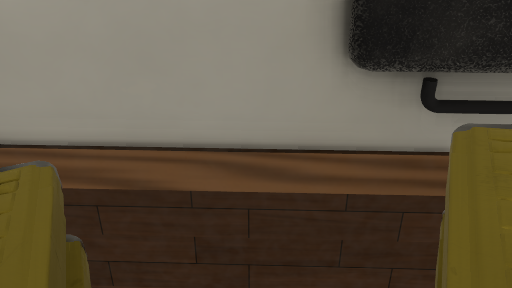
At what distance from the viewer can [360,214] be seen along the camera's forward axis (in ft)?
4.592

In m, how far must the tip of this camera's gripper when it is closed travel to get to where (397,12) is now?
0.263

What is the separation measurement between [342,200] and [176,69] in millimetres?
1049

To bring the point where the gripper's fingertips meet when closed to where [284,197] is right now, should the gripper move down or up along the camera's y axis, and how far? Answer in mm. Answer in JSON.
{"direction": "down", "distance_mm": 153}

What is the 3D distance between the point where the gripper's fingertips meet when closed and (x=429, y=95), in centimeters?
27.9

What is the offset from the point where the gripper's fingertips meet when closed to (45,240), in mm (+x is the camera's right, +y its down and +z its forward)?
(-49, 4, -45)

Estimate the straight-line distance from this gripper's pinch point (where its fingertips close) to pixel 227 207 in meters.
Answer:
1.276

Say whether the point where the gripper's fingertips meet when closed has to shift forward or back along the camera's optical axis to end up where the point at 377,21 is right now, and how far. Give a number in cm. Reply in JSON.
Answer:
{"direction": "forward", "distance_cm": 20.6}

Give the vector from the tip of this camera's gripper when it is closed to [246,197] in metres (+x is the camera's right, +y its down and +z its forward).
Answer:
(-0.030, 0.154, 1.238)

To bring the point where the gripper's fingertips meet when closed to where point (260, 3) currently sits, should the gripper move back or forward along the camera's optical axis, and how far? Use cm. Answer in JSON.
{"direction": "forward", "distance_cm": 24.5}

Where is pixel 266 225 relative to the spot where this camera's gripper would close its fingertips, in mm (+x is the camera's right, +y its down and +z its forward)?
(35, 253, 1287)

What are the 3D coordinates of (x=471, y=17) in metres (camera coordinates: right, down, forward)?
(0.174, -0.102, 0.347)

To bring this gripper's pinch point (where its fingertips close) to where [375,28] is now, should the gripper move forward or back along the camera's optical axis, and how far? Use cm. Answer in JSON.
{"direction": "forward", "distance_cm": 20.9}

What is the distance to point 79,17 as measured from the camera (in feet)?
1.320

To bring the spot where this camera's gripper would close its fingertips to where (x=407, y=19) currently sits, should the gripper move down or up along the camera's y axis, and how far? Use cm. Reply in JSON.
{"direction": "up", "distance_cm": 11.9}

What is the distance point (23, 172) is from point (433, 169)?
41.6 centimetres

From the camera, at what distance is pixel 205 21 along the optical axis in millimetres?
400

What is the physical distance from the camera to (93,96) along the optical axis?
439mm

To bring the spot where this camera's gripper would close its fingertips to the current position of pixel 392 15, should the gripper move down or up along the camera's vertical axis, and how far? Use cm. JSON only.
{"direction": "up", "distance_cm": 12.2}

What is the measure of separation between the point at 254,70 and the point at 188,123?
0.295 ft
